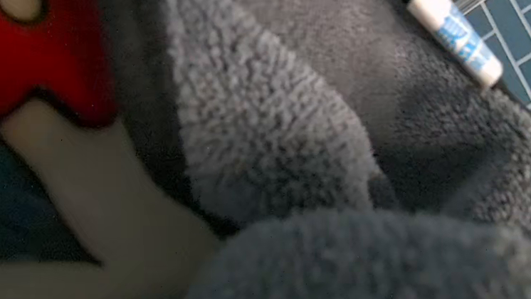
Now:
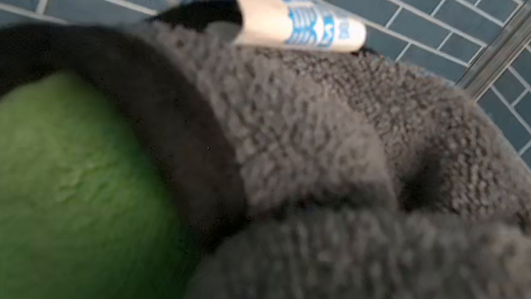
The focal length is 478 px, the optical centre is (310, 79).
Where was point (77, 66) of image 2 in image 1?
moved
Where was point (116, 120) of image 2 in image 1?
moved
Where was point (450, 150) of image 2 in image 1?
moved
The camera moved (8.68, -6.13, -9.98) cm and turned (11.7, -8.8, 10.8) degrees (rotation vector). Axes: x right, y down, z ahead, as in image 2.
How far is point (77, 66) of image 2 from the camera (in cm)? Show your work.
Match in image 1: it moved, so can't triangulate
Estimated depth ≈ 6.7 cm
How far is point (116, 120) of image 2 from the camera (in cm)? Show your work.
Match in image 1: it moved, so can't triangulate
Estimated depth ≈ 6.8 cm
